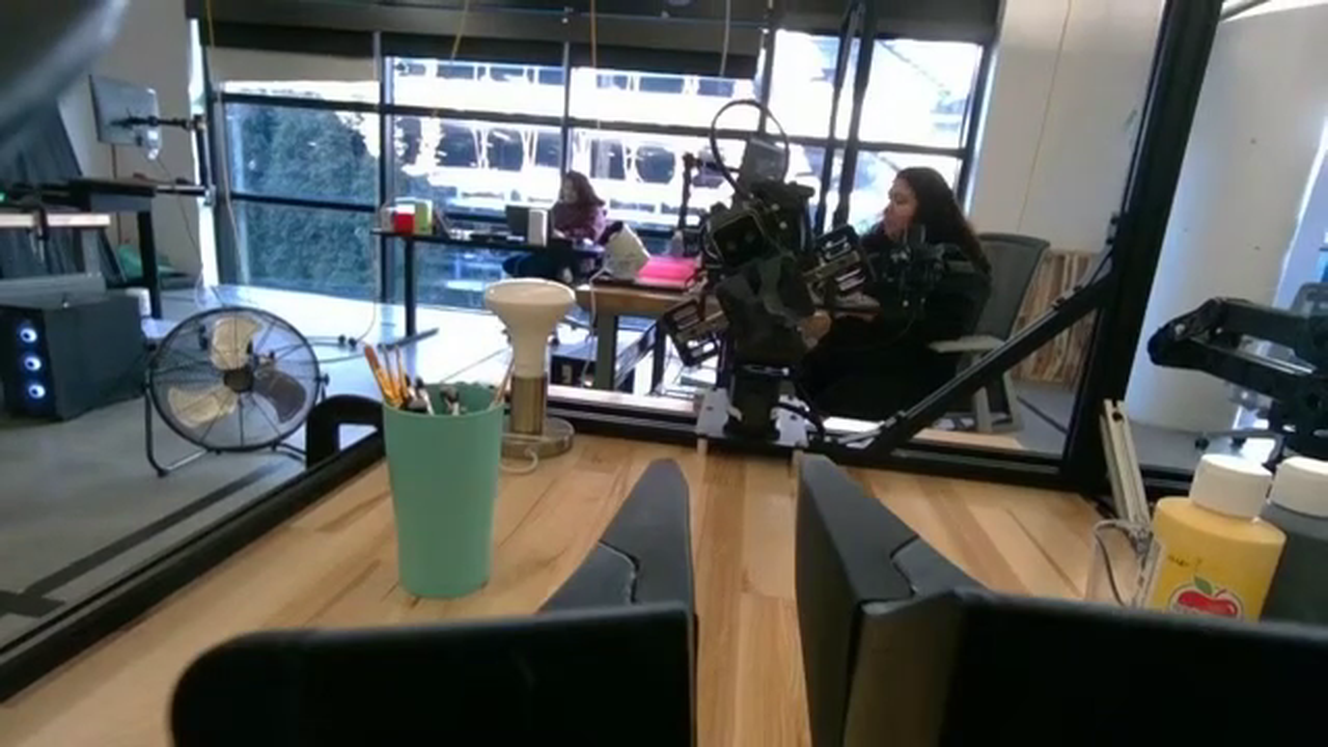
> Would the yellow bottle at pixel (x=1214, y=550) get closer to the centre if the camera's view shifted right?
yes
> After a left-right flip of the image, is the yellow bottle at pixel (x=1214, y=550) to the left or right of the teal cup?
left
